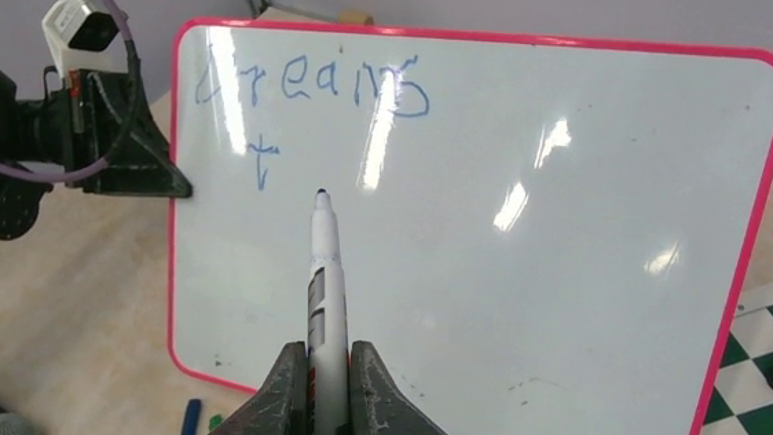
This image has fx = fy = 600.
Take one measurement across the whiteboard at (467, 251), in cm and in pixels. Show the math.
Real span: about 41.8 cm
Edge pixels: (169, 233), (745, 268)
Apparent span = sqrt((745 - 169)^2 + (268 - 233)^2) = 577 px
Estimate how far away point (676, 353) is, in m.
0.379
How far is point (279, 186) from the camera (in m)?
0.456
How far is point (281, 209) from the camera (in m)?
0.461
